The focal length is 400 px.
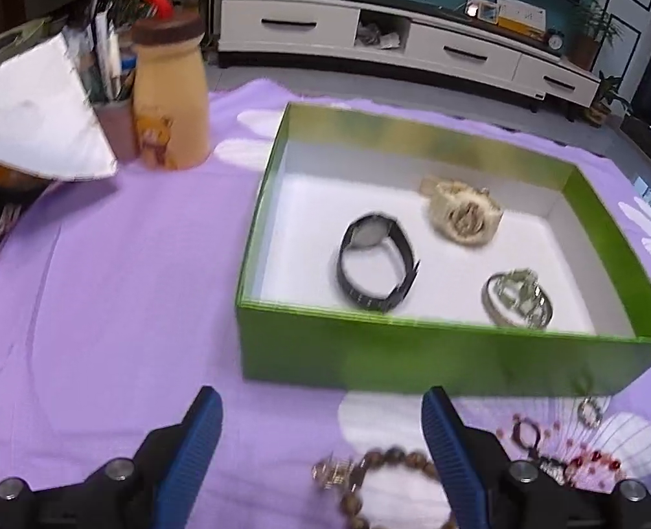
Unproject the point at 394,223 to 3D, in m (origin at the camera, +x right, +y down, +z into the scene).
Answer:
(0.051, -0.031, 0.288)

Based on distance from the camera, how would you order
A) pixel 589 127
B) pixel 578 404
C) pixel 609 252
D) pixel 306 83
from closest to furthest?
pixel 578 404 < pixel 609 252 < pixel 306 83 < pixel 589 127

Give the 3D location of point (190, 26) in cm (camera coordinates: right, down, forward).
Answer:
(-10.5, -19.0, 26.1)

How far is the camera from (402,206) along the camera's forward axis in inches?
13.54

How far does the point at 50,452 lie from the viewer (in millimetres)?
162

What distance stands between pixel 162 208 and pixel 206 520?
0.236m

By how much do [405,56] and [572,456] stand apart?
1.846 m

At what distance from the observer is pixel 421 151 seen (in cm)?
32.8

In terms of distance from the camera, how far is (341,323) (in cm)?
16.9

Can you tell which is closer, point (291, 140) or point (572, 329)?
point (572, 329)

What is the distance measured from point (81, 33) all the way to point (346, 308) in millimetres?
365

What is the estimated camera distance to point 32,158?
0.239 metres

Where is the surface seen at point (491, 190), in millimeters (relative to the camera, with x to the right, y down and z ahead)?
(158, -72, 352)

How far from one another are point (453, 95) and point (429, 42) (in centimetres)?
30.7

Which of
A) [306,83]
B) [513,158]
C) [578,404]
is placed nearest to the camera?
[578,404]

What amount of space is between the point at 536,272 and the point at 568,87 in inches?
83.63

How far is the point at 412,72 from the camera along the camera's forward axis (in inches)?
69.18

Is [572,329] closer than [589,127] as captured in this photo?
Yes

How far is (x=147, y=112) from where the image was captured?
0.300m

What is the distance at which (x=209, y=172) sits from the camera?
34.5 centimetres

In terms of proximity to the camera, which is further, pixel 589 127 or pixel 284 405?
pixel 589 127

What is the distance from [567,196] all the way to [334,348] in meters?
0.296

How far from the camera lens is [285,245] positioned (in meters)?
0.290
